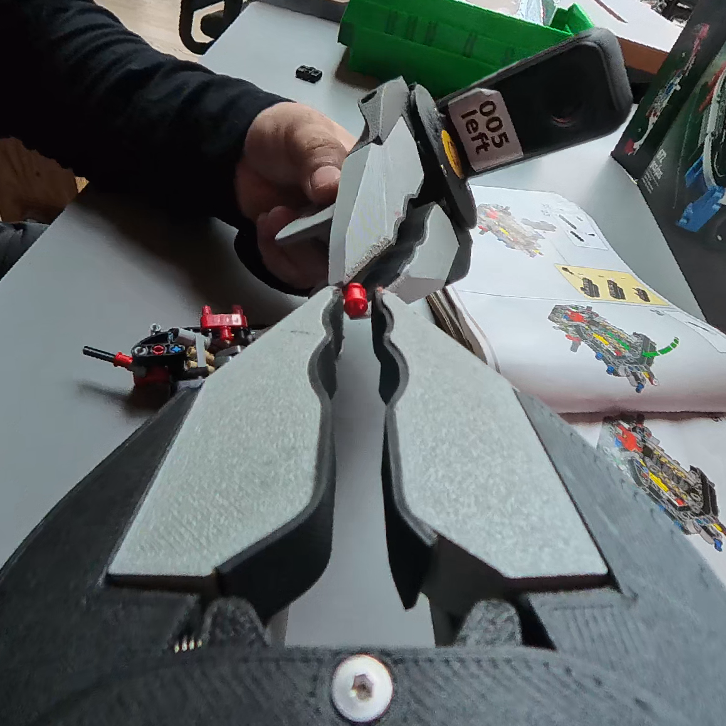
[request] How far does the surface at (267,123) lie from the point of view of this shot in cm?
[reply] 27
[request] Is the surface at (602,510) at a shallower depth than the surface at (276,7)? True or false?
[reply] true
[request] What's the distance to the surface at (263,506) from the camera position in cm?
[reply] 7
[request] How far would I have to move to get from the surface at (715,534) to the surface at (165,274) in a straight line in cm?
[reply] 34
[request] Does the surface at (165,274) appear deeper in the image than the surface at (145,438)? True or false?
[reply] true
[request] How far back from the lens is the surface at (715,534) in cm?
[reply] 26
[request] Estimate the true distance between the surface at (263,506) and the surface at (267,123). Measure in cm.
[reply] 25
